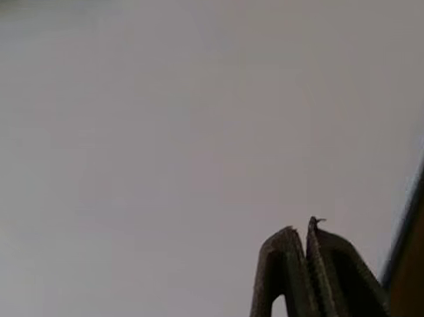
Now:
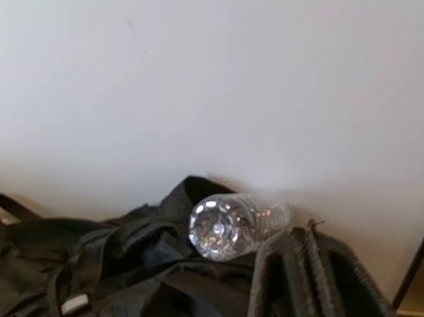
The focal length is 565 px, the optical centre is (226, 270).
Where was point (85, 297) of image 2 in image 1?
out of view
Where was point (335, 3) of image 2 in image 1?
out of view
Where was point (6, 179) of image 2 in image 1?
out of view
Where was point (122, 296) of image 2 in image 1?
out of view
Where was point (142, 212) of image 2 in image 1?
out of view
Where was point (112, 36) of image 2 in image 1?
out of view
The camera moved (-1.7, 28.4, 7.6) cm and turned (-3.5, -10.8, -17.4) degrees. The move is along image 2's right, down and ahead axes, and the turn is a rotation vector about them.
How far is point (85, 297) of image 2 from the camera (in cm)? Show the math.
Match in image 1: out of view, so can't triangulate
Depth by eye: about 64.5 cm
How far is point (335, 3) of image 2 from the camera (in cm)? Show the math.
Match in image 1: out of view, so can't triangulate
Depth by eye: about 53.8 cm
